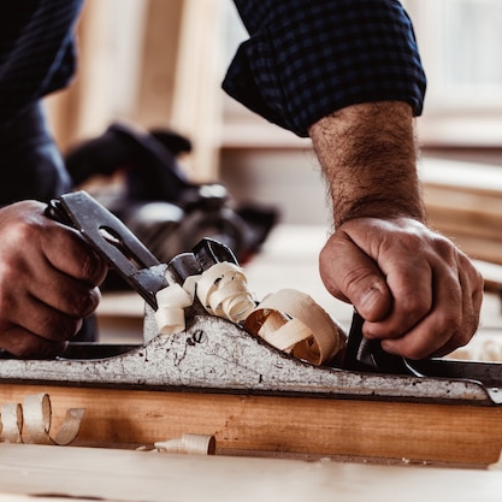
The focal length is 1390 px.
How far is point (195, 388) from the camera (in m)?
0.760
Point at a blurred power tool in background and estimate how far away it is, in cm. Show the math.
Location: (166, 195)
Endpoints: (77, 145), (258, 246)
Span in pixels = sqrt((258 - 77)**2 + (246 - 145)**2) = 207 px
Real span ~ 23.0 cm
Depth = focal length * real span / span in pixels = 1390 * 23.0 / 207 = 154.4 cm
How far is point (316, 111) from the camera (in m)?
0.884
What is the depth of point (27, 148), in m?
1.168
